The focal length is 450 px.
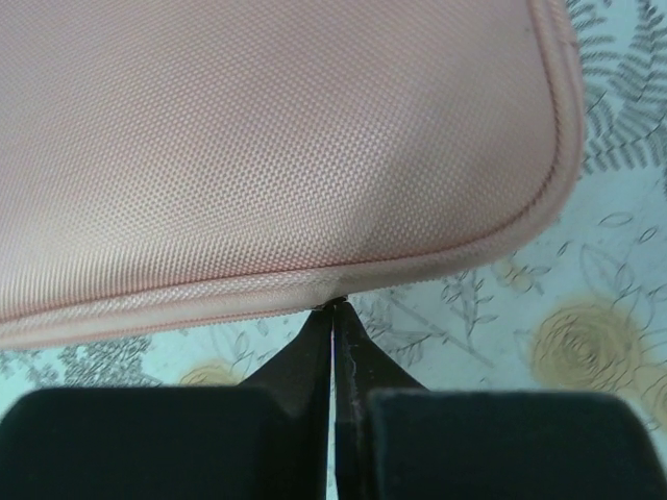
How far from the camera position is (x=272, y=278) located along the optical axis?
0.406 feet

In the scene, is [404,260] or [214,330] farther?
[214,330]

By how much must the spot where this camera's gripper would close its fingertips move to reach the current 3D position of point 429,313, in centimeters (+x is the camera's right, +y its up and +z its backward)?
(4.3, -0.8, -5.1)

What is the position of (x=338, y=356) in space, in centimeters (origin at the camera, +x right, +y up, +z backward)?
(0.1, -2.4, -10.1)

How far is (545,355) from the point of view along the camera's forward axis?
0.188m

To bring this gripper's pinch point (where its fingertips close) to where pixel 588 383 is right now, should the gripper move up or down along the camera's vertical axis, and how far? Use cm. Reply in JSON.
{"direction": "down", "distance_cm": 3.5}

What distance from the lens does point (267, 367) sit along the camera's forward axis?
9.1cm

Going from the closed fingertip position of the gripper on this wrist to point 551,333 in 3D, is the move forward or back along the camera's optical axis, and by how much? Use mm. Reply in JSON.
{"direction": "forward", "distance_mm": 40}

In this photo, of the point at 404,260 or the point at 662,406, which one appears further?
the point at 662,406

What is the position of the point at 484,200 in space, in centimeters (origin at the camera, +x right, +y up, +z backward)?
(3.8, 1.3, -11.5)

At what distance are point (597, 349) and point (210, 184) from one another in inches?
6.54

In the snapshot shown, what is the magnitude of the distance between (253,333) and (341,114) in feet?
0.430

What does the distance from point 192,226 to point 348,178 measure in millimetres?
46

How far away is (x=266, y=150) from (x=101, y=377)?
17.9 cm

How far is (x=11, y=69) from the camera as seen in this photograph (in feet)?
0.481

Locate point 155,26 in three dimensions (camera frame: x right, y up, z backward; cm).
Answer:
(-5.3, 6.6, -13.3)

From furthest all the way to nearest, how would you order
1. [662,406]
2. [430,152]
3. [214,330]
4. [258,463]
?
[214,330], [662,406], [430,152], [258,463]

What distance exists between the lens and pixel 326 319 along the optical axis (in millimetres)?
123

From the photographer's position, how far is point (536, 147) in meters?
0.115

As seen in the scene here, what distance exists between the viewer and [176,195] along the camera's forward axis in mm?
128

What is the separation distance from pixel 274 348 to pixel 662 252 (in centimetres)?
17.2

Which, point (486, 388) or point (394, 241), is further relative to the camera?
point (486, 388)

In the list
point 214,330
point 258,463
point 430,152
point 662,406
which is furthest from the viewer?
point 214,330

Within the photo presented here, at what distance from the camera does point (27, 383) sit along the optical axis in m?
0.245

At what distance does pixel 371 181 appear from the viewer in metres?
0.118

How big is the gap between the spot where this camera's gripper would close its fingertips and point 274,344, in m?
0.076

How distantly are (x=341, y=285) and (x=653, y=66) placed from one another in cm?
17.2
